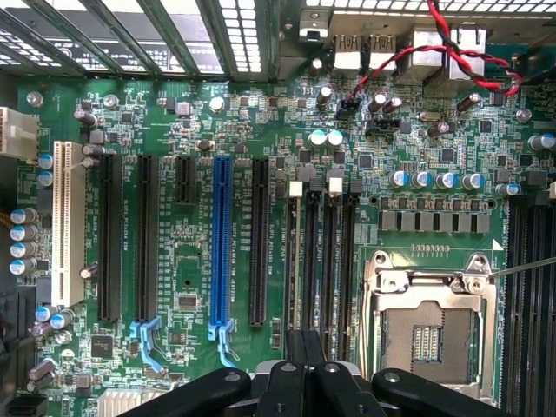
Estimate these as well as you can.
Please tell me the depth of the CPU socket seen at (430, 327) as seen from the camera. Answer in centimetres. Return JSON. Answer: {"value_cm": 19.0}
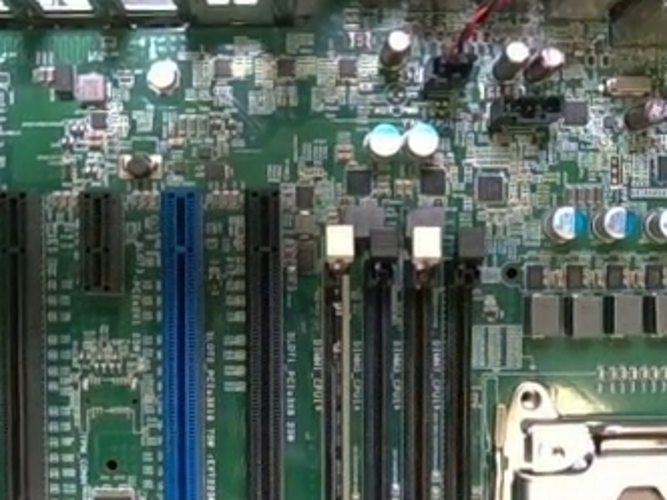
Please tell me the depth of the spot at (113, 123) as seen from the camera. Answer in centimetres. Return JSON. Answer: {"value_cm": 20.2}
